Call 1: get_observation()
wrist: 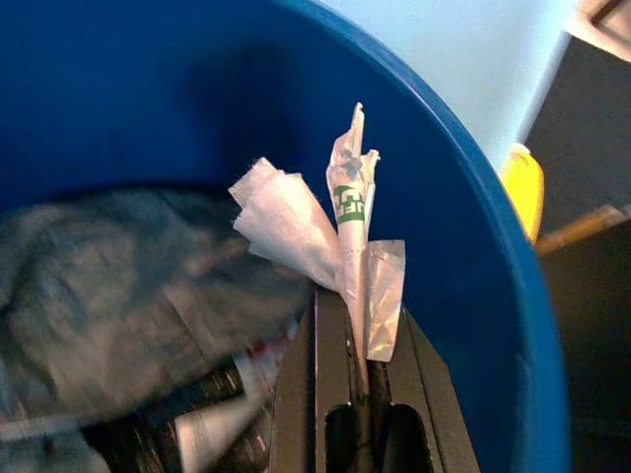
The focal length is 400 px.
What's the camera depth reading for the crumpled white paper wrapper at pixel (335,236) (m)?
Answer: Approx. 0.100 m.
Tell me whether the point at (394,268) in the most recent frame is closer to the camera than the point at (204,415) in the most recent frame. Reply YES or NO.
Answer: YES.
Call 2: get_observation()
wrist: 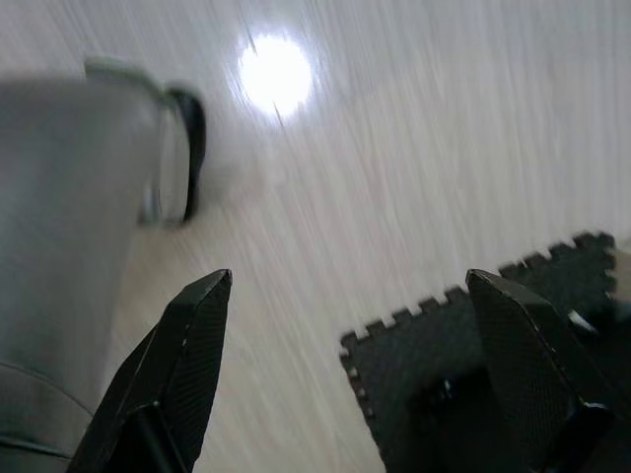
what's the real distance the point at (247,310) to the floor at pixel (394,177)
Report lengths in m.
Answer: Approx. 0.336 m.
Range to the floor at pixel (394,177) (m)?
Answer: Approx. 0.673 m.
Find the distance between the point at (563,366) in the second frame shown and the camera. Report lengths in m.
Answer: Approx. 0.071 m.
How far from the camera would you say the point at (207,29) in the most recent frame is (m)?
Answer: Approx. 0.541 m.
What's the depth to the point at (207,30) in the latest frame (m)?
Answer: Approx. 0.541 m.
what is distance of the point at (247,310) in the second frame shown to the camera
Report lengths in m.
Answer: Approx. 0.697 m.
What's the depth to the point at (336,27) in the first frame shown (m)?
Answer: Approx. 0.189 m.
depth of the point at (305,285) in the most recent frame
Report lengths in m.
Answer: Approx. 0.700 m.
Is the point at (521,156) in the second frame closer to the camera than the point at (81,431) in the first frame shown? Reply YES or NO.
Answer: NO.
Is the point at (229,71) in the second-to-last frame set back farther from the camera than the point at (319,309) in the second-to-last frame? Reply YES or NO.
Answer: YES.
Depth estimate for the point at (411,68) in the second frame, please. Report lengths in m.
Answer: Approx. 0.621 m.
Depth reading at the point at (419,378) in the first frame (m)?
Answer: Approx. 0.072 m.
